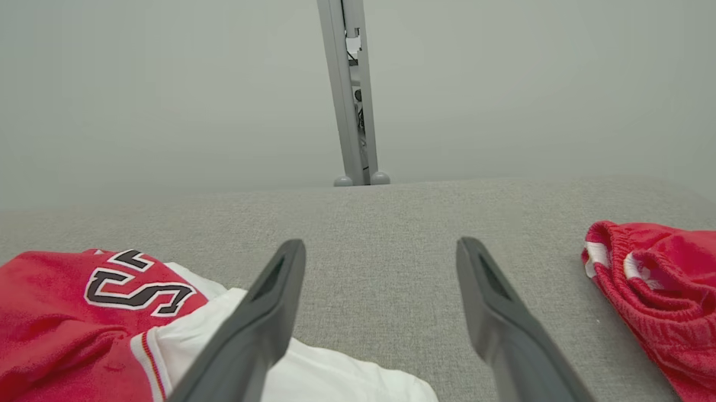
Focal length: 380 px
Input: How far apart, point to point, are the garment at pixel x=62, y=339 and pixel x=390, y=53 (inches)? Format: JSON
Output: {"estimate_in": 23.1}
Input: From this vantage point, how far off is the garment at pixel x=62, y=339 (inches)? Format: JSON
Output: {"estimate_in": 7.3}
Input: Which is further off, pixel x=699, y=27 or pixel x=1, y=380? Format: JSON
Output: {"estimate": "pixel x=699, y=27"}
Input: need distance pixel x=424, y=288 to pixel x=407, y=300
Give it in inches. Format: JSON
Output: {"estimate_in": 0.7}
Input: What's the depth to pixel x=407, y=300 (inches)? Format: JSON
Output: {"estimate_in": 10.5}
Input: How far is pixel x=1, y=380 located from pixel x=699, y=27 (inches)? Format: JSON
Output: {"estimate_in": 34.6}
Input: Compare the depth of pixel x=627, y=394 and pixel x=390, y=53; which is closer to the camera? Format: JSON
Output: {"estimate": "pixel x=627, y=394"}
Input: Estimate depth: pixel x=313, y=272. Give it in inches. Format: JSON
Output: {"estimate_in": 12.1}
